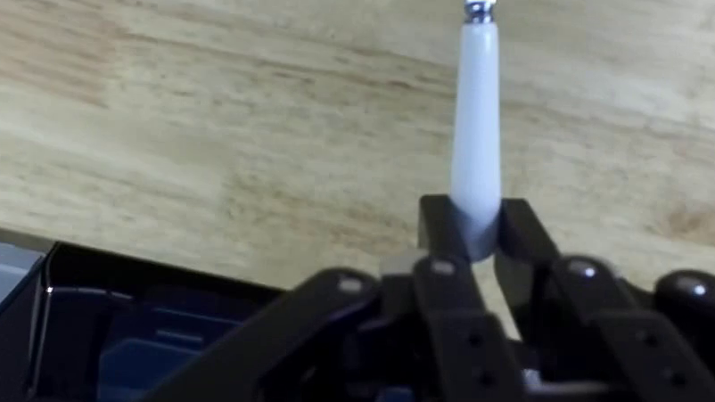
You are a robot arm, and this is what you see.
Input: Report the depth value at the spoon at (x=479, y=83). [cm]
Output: 15.4 centimeters
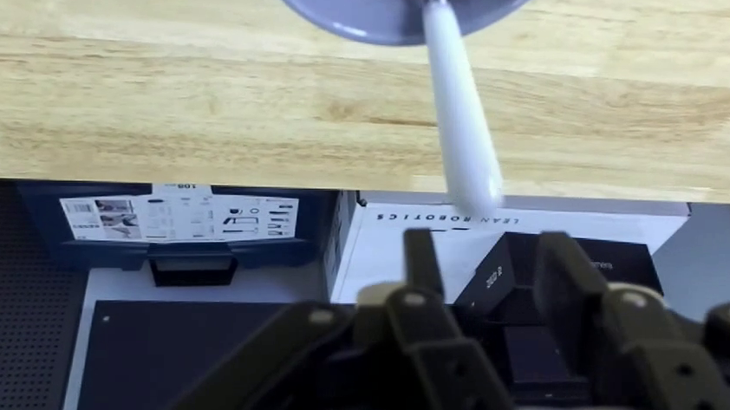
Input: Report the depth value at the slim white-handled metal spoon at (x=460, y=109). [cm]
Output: 13.8 centimeters
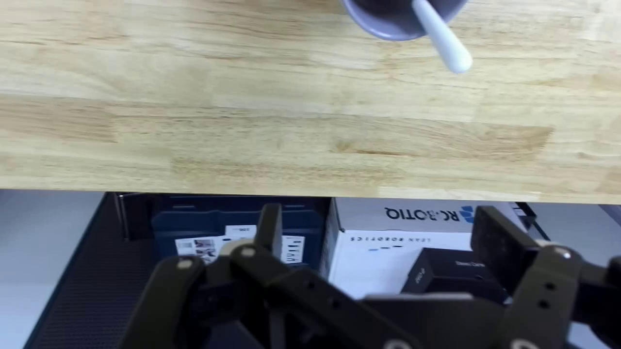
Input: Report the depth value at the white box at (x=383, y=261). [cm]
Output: 79.2 centimeters
